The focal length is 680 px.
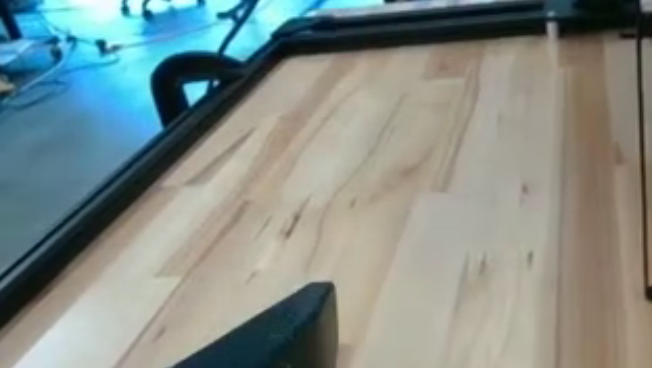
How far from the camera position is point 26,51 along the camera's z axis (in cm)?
400.7

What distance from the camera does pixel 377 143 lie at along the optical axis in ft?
1.833

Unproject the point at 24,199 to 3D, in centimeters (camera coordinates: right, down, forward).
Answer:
(-114.4, 6.2, 282.4)

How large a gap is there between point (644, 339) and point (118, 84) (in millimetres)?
3850

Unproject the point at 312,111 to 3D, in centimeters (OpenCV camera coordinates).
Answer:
(-1.0, -6.8, 65.0)

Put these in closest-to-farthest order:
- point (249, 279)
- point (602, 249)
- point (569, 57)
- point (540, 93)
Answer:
point (602, 249) → point (249, 279) → point (540, 93) → point (569, 57)

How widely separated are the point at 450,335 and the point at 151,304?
0.188 meters

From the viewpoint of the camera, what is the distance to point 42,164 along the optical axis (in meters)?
3.122

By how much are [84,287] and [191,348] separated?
11.4 centimetres

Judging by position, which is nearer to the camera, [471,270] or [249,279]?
[471,270]

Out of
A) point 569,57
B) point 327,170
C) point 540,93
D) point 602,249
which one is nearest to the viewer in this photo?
point 602,249

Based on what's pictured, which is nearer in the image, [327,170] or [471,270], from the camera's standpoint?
[471,270]

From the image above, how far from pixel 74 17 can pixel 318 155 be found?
4.963 m

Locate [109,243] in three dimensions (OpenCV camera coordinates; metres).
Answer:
(-0.149, 0.042, 0.506)

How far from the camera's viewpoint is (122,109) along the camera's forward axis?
352.0 cm

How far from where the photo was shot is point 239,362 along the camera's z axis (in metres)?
0.078

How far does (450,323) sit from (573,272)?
0.076m

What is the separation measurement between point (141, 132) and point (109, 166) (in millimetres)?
288

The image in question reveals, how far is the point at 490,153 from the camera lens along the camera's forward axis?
50.2cm

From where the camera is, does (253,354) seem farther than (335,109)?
No

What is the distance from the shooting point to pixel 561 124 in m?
0.519

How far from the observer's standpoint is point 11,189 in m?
2.937

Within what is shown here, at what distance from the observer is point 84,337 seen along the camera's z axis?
0.412 metres
